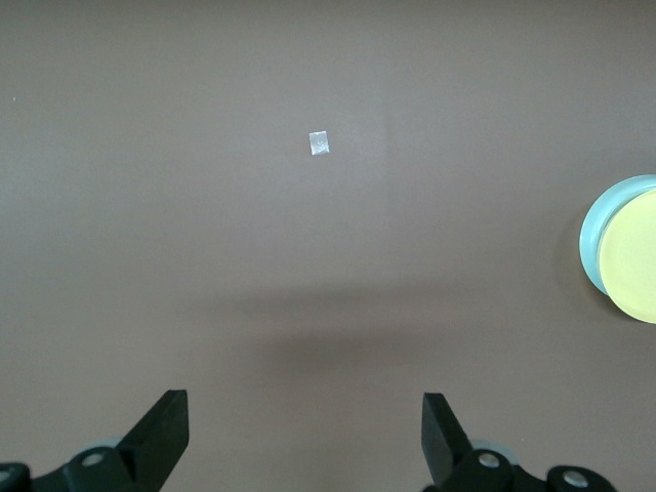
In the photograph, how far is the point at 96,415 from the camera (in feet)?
1.94

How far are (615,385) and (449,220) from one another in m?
0.35

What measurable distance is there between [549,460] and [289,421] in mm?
392

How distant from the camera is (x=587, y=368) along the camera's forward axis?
572 mm

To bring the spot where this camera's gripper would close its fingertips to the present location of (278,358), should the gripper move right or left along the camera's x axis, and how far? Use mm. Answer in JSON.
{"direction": "left", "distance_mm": 67}

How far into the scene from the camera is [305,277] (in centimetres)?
56.4

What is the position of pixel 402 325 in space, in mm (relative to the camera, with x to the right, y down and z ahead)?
(102, 107, 569)

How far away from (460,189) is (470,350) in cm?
23.1

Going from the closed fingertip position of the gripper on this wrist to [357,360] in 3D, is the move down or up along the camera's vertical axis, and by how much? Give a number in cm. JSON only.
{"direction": "down", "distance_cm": 9.7}

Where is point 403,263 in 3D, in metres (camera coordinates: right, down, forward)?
(0.101, 0.019, 0.560)

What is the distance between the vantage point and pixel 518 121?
0.54 metres

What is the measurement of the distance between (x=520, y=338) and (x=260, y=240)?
397 mm

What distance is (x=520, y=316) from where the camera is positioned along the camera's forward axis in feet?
1.85

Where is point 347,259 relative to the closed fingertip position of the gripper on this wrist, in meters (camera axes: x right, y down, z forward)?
(0.034, -0.049, 0.396)

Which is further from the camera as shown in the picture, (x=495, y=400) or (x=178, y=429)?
(x=495, y=400)

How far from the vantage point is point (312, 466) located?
59.5cm

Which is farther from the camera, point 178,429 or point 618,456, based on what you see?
point 618,456

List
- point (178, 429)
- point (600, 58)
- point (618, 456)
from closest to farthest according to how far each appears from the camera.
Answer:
point (178, 429) → point (600, 58) → point (618, 456)

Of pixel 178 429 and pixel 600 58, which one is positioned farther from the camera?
pixel 600 58

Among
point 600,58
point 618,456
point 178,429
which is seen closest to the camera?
point 178,429

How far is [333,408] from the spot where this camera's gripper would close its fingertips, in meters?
0.45

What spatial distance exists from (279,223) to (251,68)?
0.701 feet

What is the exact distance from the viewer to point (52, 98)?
0.54 meters

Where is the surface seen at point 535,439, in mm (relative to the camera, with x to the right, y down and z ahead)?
(303, 280, 584)

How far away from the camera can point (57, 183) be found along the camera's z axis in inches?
21.90

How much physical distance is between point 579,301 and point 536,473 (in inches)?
10.44

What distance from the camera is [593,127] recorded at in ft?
1.76
